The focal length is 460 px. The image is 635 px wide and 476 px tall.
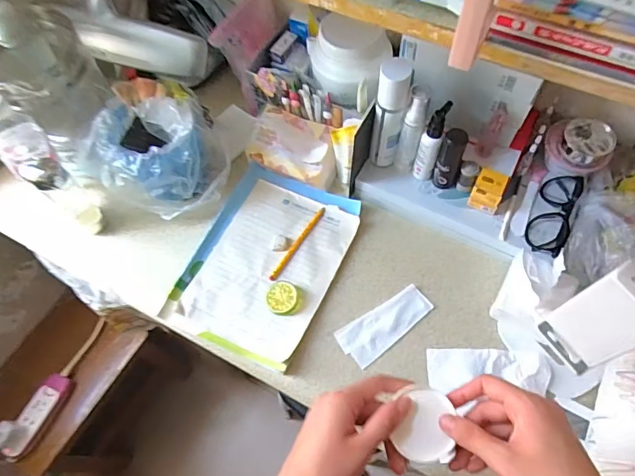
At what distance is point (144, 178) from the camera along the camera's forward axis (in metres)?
0.64

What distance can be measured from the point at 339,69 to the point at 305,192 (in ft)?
0.64

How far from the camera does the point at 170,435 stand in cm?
127.0

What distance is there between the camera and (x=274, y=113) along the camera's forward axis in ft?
2.39

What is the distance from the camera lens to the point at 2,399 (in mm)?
1020

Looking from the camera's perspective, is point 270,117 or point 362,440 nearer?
point 362,440

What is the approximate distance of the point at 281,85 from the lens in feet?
2.29

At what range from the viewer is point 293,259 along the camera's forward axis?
68.8cm

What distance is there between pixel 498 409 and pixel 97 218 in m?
0.61

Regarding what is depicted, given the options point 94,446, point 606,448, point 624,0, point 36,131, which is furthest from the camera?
point 94,446

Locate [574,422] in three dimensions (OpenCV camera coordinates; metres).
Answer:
(0.324, 0.233, 0.569)

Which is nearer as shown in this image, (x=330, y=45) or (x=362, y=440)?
(x=362, y=440)

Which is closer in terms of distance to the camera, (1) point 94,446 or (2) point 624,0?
(2) point 624,0

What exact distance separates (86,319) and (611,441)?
1.06 metres

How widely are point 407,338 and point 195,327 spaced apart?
300 millimetres

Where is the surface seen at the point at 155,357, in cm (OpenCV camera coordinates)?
(-43.3, 32.0, 123.1)

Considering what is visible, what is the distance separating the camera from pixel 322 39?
66.9 cm

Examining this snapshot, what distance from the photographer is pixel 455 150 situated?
2.050 ft

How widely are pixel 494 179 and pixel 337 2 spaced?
33.1 centimetres

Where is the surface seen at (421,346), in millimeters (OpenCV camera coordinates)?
(145, 151, 633)

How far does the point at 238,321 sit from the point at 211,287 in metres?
0.07

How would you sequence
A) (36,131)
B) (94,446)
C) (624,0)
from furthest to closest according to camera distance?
(94,446) > (36,131) > (624,0)

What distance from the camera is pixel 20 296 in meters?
0.96
